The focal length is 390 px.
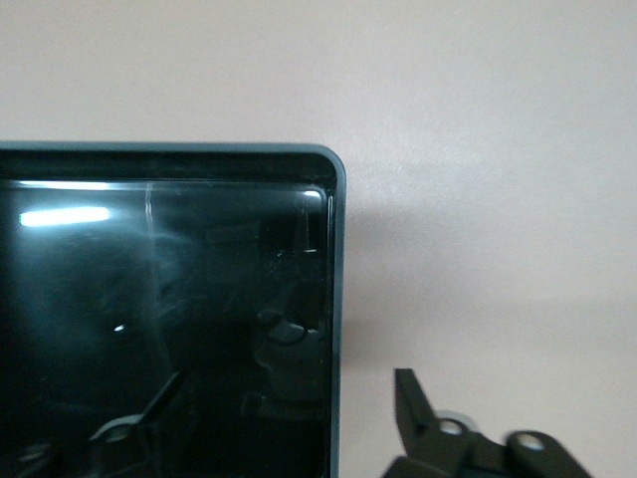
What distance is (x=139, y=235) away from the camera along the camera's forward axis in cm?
24.3

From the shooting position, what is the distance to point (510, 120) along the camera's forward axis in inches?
9.76

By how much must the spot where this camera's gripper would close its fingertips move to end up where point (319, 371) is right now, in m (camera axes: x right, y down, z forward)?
(0.010, 0.024, 0.081)

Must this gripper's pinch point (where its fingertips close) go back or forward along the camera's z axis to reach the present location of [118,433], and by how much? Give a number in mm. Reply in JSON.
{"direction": "back", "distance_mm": 57}

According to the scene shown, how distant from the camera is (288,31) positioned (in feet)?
0.827

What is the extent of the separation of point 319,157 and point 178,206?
0.107 metres

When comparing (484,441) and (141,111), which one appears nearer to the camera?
(484,441)

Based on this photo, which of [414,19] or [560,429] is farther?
[560,429]

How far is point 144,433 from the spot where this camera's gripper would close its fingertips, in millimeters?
65

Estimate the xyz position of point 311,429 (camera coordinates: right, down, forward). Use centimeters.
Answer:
(-0.6, 12.3, 25.0)

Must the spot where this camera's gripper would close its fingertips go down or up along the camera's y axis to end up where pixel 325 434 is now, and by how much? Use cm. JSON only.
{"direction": "down", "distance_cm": 5.9}

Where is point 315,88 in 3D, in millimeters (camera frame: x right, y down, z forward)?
(-4, -101, 254)

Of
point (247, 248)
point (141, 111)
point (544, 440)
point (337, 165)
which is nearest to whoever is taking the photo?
point (544, 440)

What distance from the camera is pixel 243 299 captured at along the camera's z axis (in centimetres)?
24.3

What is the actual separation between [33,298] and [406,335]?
0.252 m

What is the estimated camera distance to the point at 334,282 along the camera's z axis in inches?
8.28

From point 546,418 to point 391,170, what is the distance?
20.4 cm

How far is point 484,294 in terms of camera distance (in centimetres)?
26.1

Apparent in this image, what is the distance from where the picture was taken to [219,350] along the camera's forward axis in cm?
24.8

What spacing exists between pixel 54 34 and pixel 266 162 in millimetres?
198

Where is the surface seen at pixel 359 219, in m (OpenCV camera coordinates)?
(0.026, -0.014, 0.261)

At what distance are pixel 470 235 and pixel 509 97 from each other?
0.303ft

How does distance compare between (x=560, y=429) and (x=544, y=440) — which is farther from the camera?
(x=560, y=429)

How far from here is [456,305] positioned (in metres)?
0.263

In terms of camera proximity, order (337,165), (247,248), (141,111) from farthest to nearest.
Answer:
(141,111), (247,248), (337,165)

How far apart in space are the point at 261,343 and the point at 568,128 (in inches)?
9.48

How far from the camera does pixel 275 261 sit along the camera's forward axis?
0.784ft
